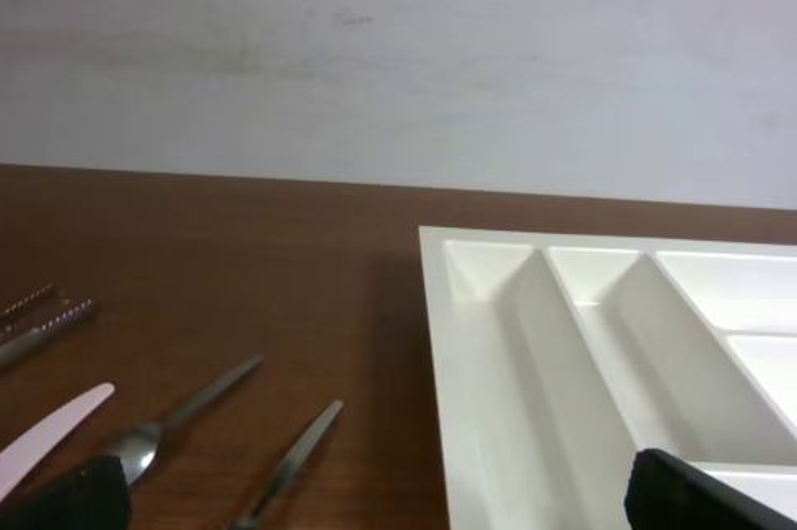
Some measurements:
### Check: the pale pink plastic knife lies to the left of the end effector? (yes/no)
Yes

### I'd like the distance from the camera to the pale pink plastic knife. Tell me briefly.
27.5 centimeters from the camera.

